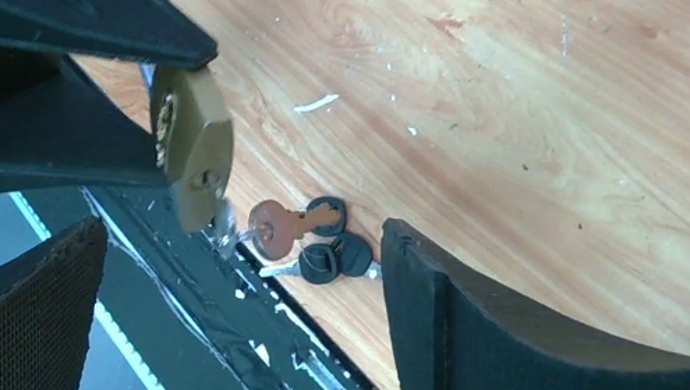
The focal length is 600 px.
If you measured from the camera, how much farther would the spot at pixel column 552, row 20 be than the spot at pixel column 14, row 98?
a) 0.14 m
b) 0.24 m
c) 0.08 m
a)
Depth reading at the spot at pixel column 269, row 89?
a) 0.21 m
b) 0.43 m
b)
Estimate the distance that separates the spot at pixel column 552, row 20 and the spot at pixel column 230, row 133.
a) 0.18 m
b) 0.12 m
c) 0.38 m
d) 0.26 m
d)
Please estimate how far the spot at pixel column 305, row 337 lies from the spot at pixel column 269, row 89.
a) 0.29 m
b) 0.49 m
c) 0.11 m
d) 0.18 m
d)
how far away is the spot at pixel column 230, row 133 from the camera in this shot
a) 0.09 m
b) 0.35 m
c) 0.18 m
c)
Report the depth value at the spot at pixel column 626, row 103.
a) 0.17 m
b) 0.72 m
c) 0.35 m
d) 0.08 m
c)
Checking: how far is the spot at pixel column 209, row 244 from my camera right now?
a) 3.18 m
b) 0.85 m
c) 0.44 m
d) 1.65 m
c)
